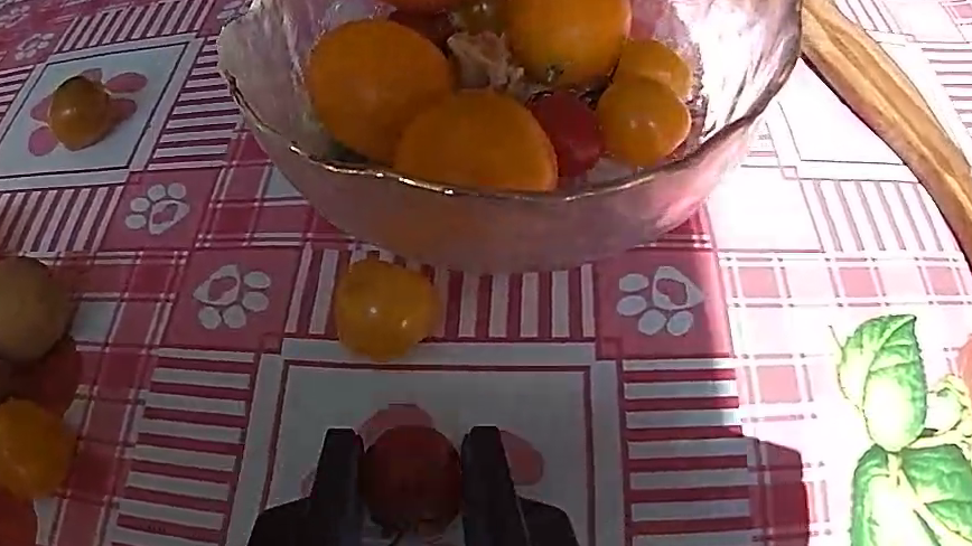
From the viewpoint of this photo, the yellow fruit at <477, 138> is 12.9cm away.
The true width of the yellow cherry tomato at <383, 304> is 2.1cm.
